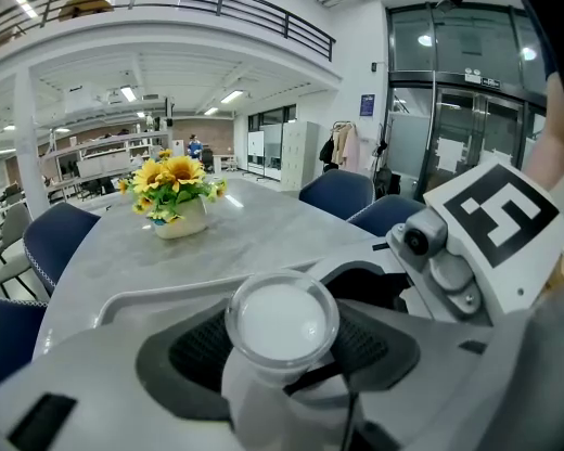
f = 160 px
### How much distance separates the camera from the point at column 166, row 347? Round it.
4 centimeters

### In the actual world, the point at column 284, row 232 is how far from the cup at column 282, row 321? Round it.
31 centimeters

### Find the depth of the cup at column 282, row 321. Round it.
7 centimeters

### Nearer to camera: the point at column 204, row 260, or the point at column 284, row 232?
the point at column 204, row 260

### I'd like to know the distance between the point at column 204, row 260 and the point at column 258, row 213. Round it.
24 centimeters

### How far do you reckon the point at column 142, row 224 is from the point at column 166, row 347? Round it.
48 centimeters

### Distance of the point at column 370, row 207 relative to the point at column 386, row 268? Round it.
43 centimeters

